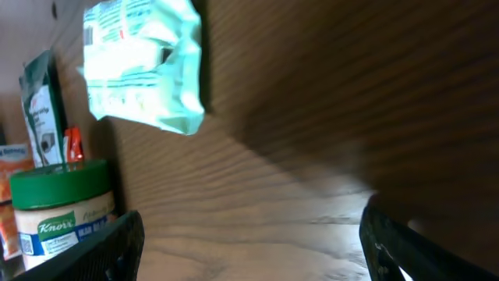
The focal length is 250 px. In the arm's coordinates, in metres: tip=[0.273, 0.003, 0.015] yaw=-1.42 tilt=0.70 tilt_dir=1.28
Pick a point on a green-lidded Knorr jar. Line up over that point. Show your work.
Green-lidded Knorr jar: pixel (58, 211)
Where the gripper would land: (286, 206)
Offset right in the picture: about -0.157 m
Offset up in the picture: about -0.031 m
Picture right, in the arm's axes = (cos(yaw), sin(yaw)) = (cos(-1.42), sin(-1.42)) = (0.150, -0.989)
Picture up, in the arm's axes = (-sin(yaw), cos(yaw)) = (0.989, 0.150)
Move = offset right * picture right + offset up * picture up = -0.157 * (0.150, -0.989) + (-0.031) * (0.989, 0.150) = (-0.054, 0.151) m
Goal = tip + move = (0.273, 0.003) + (-0.054, 0.151) = (0.219, 0.154) m
Distance to move = sqrt((-0.054)^2 + 0.151^2) = 0.160 m
Lined up before moving (within 0.02 m)? 0.160 >= 0.02, so no
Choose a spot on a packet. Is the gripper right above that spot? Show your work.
Packet: pixel (144, 65)
Where the gripper would land: (286, 206)
Offset right in the picture: about -0.074 m
Offset up in the picture: about 0.067 m
Picture right, in the arm's axes = (cos(yaw), sin(yaw)) = (cos(-1.42), sin(-1.42)) = (0.150, -0.989)
Picture up, in the arm's axes = (-sin(yaw), cos(yaw)) = (0.989, 0.150)
Move = offset right * picture right + offset up * picture up = -0.074 * (0.150, -0.989) + 0.067 * (0.989, 0.150) = (0.055, 0.083) m
Goal = tip + move = (0.273, 0.003) + (0.055, 0.083) = (0.328, 0.086) m
Distance to move = sqrt(0.055^2 + 0.083^2) = 0.100 m
Lined up (within 0.02 m)? 0.100 >= 0.02, so no
